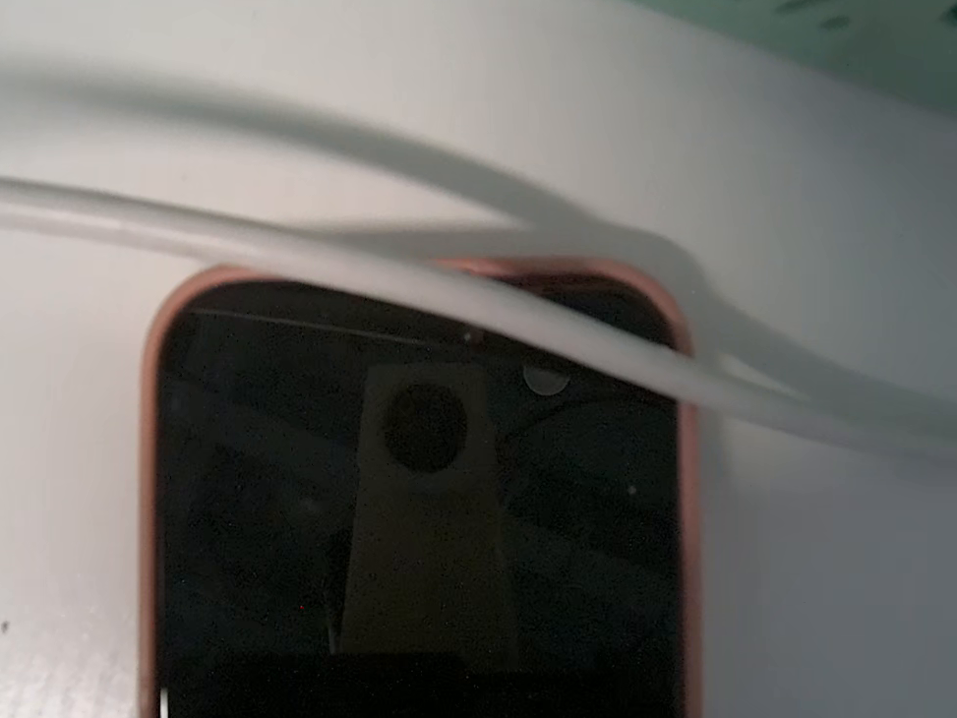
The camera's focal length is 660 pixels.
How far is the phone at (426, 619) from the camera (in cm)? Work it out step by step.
Actual size ~ 7.1 cm
Edge pixels: (141, 617), (698, 622)
Size in the image = sqrt((698 - 141)**2 + (622 - 617)**2) = 557 px
Depth = focal length * actual size / size in the image = 660 * 7.1 / 557 = 8.4 cm
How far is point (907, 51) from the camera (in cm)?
9.1
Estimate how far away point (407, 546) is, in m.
0.084
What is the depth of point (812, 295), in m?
0.102
